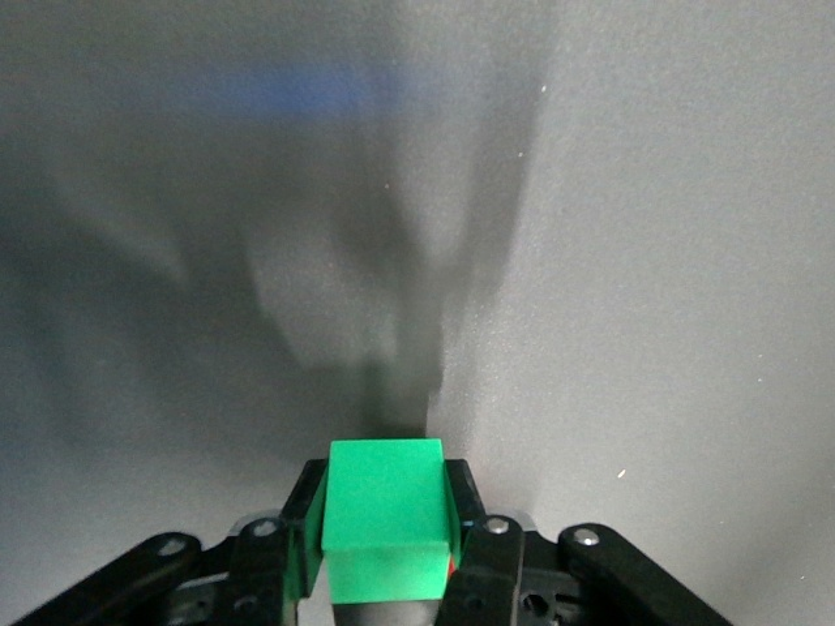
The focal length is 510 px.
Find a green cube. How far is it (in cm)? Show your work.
Location: (386, 521)
Edge pixels: (386, 440), (386, 600)
Span in the image = 600 - 440 = 160 px
True span ≈ 4.5 cm
Depth = focal length × true span / span in the image = 510 × 4.5 / 160 = 14.3 cm
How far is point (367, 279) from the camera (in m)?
0.139
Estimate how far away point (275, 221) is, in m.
0.127
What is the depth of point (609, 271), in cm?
14.5
